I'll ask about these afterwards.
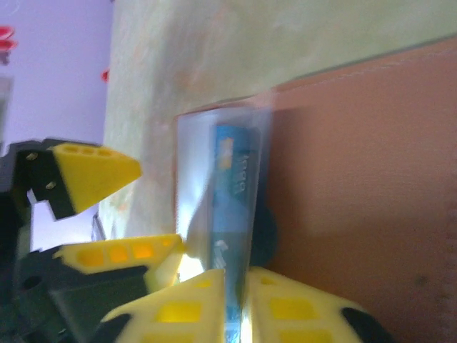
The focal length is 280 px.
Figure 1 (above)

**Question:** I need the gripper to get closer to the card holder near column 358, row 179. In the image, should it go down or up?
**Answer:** Up.

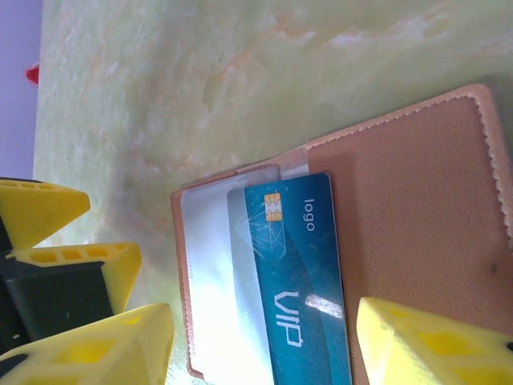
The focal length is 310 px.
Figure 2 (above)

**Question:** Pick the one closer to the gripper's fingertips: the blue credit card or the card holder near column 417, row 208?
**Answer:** The blue credit card.

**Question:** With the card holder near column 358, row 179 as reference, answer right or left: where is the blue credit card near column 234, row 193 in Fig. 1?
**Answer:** Left.

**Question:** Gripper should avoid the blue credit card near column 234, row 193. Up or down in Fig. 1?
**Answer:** Down.

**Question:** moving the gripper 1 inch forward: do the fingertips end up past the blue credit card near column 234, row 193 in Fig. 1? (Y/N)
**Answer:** Y.

